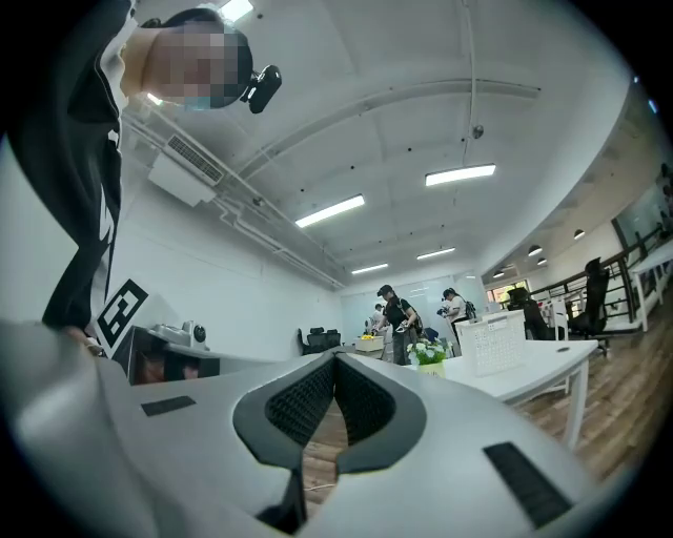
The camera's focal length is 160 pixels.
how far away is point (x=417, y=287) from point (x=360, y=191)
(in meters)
approx. 4.144 m
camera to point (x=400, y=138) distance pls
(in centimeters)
approx. 201.9 cm
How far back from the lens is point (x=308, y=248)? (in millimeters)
approx. 4894 mm
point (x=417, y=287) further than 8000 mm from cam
no
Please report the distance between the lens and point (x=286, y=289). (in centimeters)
approx. 386.5 cm
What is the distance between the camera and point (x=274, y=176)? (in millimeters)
approx. 2497 mm
